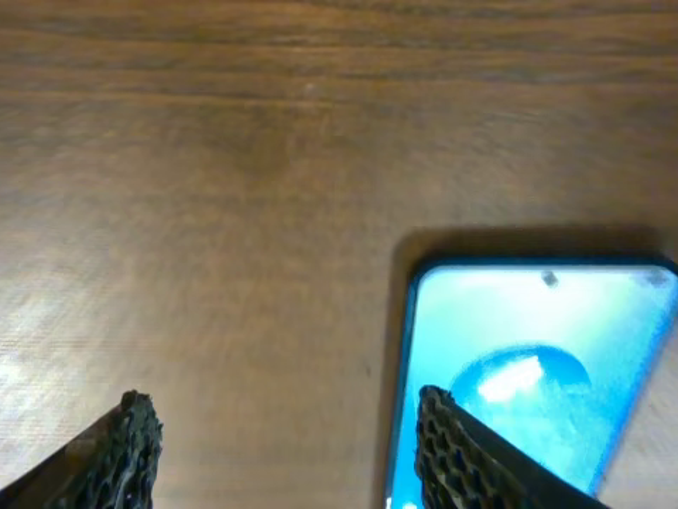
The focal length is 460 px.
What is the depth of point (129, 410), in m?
0.083
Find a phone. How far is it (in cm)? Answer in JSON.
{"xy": [536, 334], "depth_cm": 13.1}
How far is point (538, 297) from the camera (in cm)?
12.5
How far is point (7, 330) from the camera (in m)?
0.147
